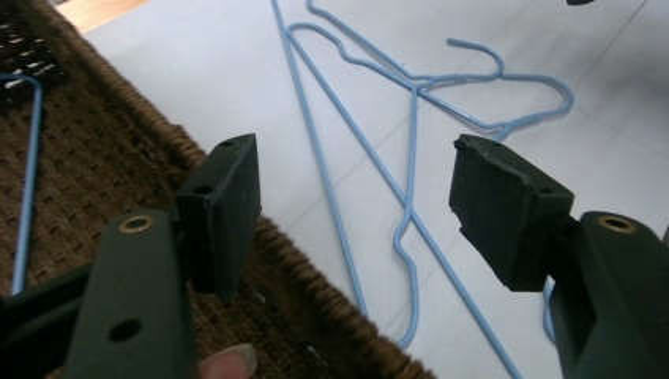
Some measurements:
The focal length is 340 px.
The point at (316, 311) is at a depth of 113 millimeters.
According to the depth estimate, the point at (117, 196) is 243 millimeters from the camera.
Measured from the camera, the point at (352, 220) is 244 millimeters away.
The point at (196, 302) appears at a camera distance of 209 millimeters.
